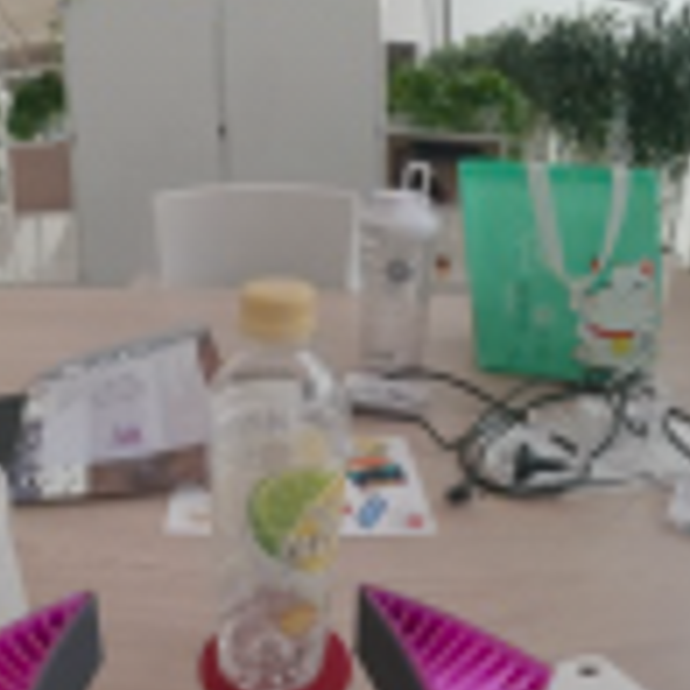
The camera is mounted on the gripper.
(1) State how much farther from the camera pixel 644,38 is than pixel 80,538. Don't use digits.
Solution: Two hundred seventy-five centimetres
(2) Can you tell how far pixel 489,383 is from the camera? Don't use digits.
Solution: Seventy-two centimetres
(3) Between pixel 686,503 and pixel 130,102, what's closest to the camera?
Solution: Pixel 686,503
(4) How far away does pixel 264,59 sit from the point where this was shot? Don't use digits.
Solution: Two hundred seventy-four centimetres
